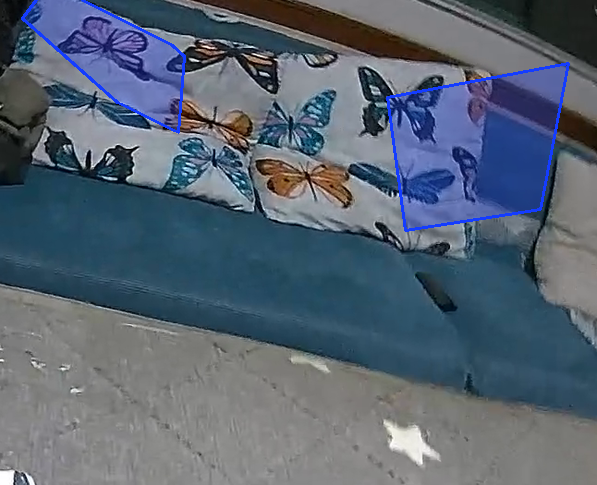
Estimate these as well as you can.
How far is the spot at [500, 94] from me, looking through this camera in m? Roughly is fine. 2.2 m
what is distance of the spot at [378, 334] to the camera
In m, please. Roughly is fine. 1.2 m
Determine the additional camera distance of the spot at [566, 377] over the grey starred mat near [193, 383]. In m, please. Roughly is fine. 1.1 m
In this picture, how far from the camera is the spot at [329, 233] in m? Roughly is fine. 1.5 m
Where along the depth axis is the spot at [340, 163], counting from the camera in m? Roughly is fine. 1.6 m
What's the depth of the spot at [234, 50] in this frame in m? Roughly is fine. 1.6 m
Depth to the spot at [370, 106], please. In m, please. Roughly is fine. 1.7 m
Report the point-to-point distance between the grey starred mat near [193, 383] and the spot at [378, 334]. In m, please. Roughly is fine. 0.9 m
